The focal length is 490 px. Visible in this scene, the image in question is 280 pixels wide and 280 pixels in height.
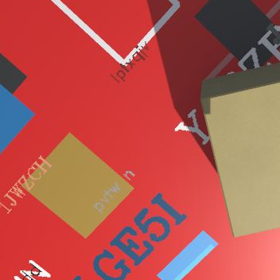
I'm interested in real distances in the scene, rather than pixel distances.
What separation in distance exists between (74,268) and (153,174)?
0.073 m

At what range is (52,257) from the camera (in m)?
0.286

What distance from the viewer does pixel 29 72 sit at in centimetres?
26.2

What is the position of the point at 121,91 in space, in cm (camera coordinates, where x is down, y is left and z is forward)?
(-2.5, 0.9, 25.8)

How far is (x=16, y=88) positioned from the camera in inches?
10.43

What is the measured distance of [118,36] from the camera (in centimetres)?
25.1

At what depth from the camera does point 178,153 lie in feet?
0.859

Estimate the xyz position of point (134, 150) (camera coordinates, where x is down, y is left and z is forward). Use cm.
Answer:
(0.6, 0.3, 26.5)

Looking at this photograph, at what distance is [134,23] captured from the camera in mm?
249

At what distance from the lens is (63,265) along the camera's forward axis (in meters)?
0.287

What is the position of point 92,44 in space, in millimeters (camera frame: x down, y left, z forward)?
(-48, 23, 254)

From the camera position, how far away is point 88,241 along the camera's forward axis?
28.1 centimetres

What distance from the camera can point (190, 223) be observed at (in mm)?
270
